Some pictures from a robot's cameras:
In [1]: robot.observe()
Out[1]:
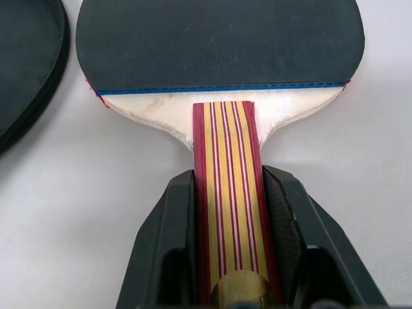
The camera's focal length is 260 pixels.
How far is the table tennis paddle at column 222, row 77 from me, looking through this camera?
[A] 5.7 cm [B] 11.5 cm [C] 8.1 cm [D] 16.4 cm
B
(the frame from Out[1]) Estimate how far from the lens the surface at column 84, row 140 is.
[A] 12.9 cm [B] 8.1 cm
A
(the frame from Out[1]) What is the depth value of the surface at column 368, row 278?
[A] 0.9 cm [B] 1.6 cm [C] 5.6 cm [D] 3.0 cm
C
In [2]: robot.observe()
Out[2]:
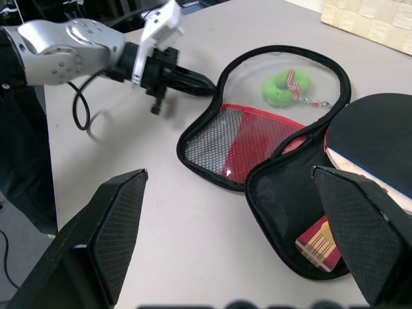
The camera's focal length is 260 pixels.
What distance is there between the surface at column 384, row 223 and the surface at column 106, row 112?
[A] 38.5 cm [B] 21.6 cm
A
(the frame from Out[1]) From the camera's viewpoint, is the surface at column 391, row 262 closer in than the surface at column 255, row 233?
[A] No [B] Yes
A
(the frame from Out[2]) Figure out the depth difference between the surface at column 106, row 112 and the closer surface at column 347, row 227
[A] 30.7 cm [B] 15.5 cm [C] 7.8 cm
A
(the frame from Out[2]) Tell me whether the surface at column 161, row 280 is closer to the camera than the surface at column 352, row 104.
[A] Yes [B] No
A
